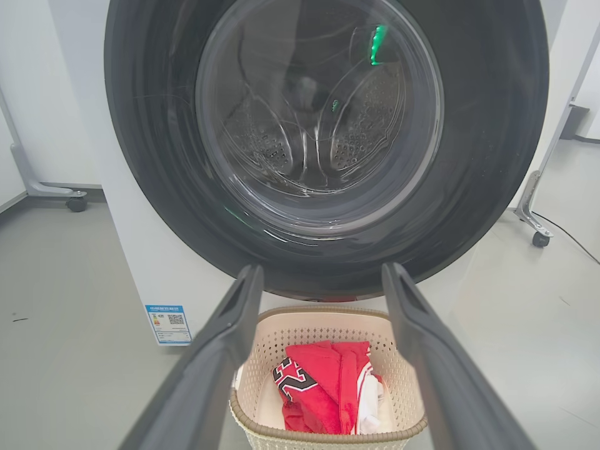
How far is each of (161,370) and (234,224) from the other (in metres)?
0.29

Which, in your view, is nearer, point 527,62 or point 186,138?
point 527,62

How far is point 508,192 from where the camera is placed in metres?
0.33

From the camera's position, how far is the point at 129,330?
1.800 feet

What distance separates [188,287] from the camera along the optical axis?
529mm

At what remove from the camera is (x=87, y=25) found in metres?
0.35

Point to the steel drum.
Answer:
[318,124]

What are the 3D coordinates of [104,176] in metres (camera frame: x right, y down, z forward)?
(-0.267, -0.066, 0.432)

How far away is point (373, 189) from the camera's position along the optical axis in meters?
0.42

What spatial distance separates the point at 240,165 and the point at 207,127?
0.07 meters

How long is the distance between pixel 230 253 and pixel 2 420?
0.37m

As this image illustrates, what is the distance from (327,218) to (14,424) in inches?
19.82

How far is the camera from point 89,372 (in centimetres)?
47.2

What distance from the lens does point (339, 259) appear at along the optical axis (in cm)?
42.7

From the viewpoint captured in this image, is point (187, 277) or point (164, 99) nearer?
point (164, 99)

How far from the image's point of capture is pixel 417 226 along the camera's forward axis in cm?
39.5

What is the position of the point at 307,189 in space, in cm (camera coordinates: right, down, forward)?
(1.1, -5.2, 45.3)
